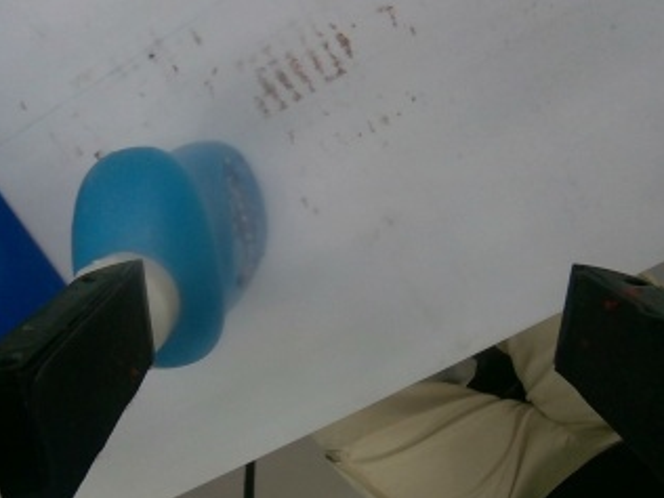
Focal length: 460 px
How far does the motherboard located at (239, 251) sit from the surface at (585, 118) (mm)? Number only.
No motherboard in this image

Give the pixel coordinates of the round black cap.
Can't see any round black cap

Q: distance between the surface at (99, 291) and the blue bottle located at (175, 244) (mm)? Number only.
71

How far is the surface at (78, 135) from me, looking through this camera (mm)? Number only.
295

